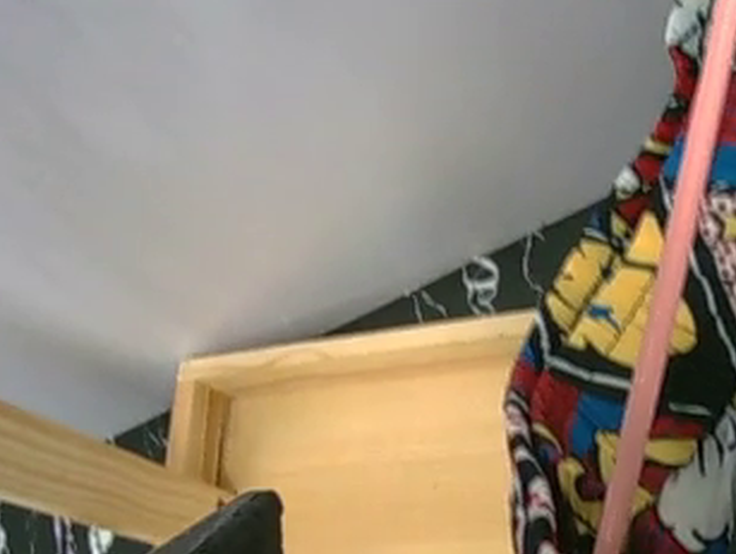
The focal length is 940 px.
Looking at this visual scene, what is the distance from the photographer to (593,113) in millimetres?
601

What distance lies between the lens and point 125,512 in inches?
23.11

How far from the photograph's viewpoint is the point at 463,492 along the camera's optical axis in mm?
616

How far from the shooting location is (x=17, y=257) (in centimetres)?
57.8

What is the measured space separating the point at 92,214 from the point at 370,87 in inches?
6.82

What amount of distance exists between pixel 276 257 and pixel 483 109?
0.557 ft

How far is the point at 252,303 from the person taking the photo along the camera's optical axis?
2.226 ft

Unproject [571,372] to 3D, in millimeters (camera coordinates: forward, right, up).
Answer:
(205, 45, -21)

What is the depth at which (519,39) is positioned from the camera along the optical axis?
1.749 ft

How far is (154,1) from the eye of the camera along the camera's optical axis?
0.462 metres

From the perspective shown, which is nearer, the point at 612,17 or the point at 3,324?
the point at 612,17

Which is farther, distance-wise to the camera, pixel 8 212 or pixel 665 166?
pixel 8 212

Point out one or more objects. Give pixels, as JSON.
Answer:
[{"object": "pink hanger", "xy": [689, 202]}]

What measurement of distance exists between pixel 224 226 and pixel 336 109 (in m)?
0.111

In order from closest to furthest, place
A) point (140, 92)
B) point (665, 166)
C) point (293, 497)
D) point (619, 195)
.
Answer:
point (665, 166) → point (619, 195) → point (140, 92) → point (293, 497)

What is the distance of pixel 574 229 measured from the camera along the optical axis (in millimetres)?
675

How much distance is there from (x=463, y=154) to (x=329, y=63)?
123mm

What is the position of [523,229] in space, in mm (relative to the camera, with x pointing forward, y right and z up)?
(686, 114, 35)
